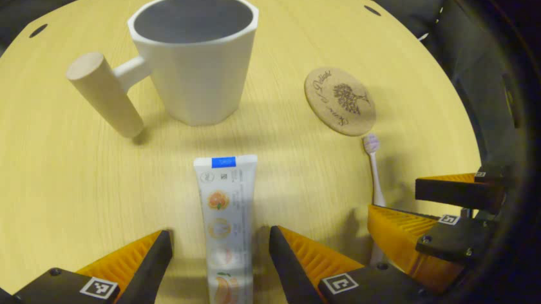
(1) Which of pixel (238,303) or the empty cup at (194,58) is the shorter distance from the camera?
Solution: The empty cup at (194,58)
(2) Which is at a greater distance from the camera, pixel (187,26) or pixel (142,61)?
Solution: Pixel (187,26)
(3) Which is the far one, pixel (140,270) or pixel (181,286)?
Solution: Pixel (181,286)
(4) Is pixel (75,40) more than 20 inches from where the picture was taken?
Solution: No
(5) Estimate the real-world distance between the empty cup at (194,58) and pixel (238,303). A rough figure will do.
Solution: Approximately 8 inches
(6) Using depth, how far is pixel (181,286) from pixel (142,61)? A rough figure will do.
Solution: Approximately 8 inches
(7) Can you estimate how far pixel (75,40) is from pixel (187,26)? A rough figure will do.
Solution: Approximately 11 inches
